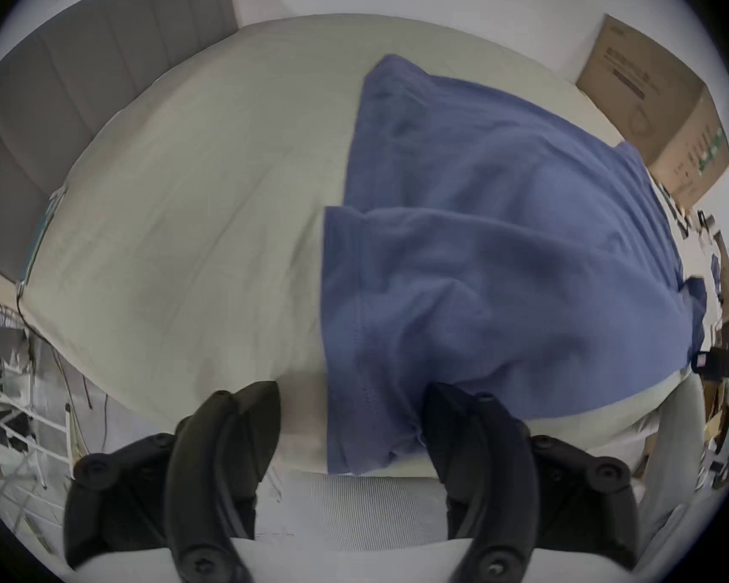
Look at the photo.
Tell me the distance from the camera to pixel (186, 338).

10.9 cm.

At what distance from the camera does pixel (200, 285) appear?

11.8 cm.

Distance of pixel (222, 246) from the lens?

12.6 cm.

